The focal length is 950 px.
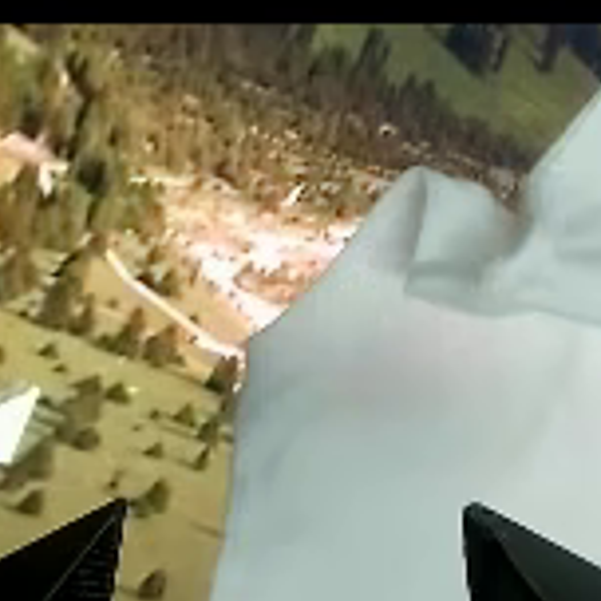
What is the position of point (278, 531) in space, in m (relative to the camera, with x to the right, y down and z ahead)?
(-0.008, 0.088, 0.354)

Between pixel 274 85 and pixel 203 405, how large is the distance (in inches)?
4.69

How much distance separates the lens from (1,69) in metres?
0.32

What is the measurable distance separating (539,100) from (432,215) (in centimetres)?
7.3

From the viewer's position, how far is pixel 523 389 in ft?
1.27

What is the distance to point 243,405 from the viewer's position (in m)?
0.35

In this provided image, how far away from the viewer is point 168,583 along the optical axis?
0.34 m

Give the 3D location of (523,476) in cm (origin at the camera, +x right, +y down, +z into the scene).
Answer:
(9.2, 7.3, 39.0)

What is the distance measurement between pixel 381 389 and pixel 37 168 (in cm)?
14.9

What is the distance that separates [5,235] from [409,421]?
0.17 meters

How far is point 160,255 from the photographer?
0.34 metres

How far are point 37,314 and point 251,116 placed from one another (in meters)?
0.10

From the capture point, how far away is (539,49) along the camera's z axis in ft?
1.31

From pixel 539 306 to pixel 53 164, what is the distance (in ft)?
0.65

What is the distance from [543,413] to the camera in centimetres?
39.1

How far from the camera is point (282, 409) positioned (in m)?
0.35

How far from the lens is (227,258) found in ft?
1.13

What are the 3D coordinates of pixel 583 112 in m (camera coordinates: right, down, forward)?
(0.115, -0.076, 0.397)
